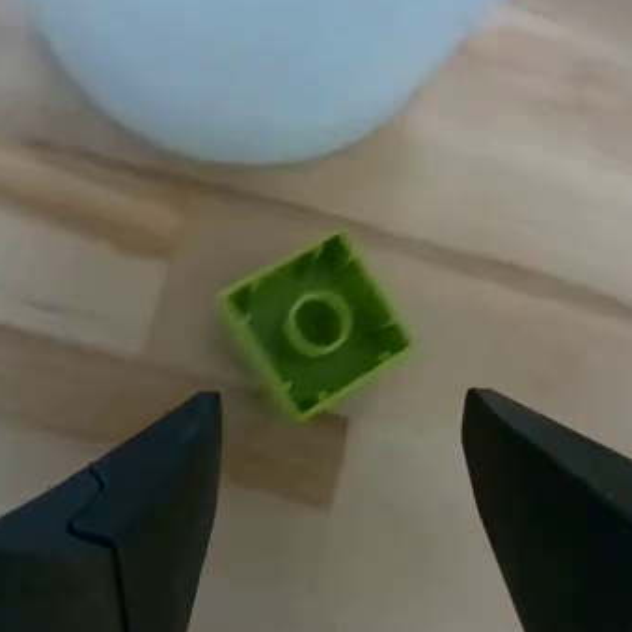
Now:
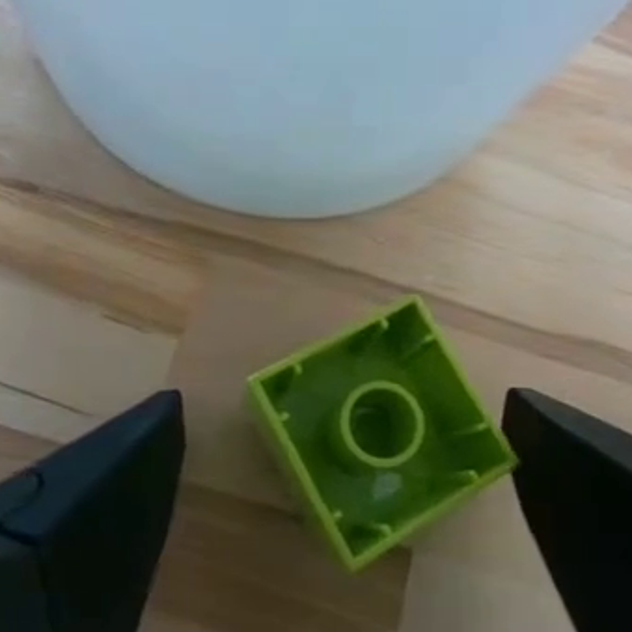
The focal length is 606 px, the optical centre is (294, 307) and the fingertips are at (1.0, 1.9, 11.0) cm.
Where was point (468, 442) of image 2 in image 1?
[382, 334]
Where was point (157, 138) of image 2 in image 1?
[144, 106]
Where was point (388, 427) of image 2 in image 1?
[324, 325]
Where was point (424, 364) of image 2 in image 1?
[348, 279]
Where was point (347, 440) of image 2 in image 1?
[295, 335]
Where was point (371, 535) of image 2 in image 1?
[314, 401]
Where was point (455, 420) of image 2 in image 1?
[373, 320]
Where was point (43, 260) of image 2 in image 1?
[56, 204]
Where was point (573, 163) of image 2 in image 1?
[485, 112]
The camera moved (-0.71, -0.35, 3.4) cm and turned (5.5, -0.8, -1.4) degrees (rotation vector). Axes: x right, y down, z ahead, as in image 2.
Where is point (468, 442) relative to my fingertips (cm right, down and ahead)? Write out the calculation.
Match in image 1: (382, 334)
Lens distortion: small
Corrected for the turn = (382, 334) rotated by (-5.5, 0.8, 1.4) degrees = (390, 395)
Shift in x = 390 - 468 = -78 px
Pixels from centre = 390 - 294 = 96 px
Depth = (focal length * move right - pixels from centre * move ahead) / shift = (606 * (-0.71) - 96 * 3.4) / (-78) = (-430.26 - 326.4) / (-78) = -756.66 / (-78) = 9.7 cm
Right of the camera = (x - centre x) * depth / focal length = (468 - 294) * 9.7 / 606 = 2.8 cm
Down from the camera = (y - centre y) * depth / focal length = (442 - 307) * 9.7 / 606 = 2.2 cm
Offset = (right, down, depth) - fingertips = (2.8, 2.2, 9.7) - (1.0, 1.9, 11.0) = (1.8, 0.3, -1.3) cm
Between the fingers? yes
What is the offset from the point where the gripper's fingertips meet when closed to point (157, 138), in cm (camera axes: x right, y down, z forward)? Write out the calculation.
Match in image 1: (144, 106)
Lens distortion: small
Corrected for the turn = (144, 106) rotated by (-5.5, 0.8, 1.4) degrees = (161, 166)
Shift in y = 166 - 138 = 28 px
Pixels from centre = 166 - 307 = -141 px
Depth = (focal length * move down - pixels from centre * move ahead) / shift = (606 * (-0.35) - (-141) * 3.4) / 28 = (-212.1 - (-479.4)) / 28 = 267.3 / 28 = 9.5 cm
Right of the camera = (x - centre x) * depth / focal length = (157 - 294) * 9.5 / 606 = -2.1 cm
Down from the camera = (y - centre y) * depth / focal length = (138 - 307) * 9.5 / 606 = -2.6 cm
Offset = (right, down, depth) - fingertips = (-2.1, -2.6, 9.5) - (1.0, 1.9, 11.0) = (-3.1, -4.5, -1.5) cm
Between the fingers? no
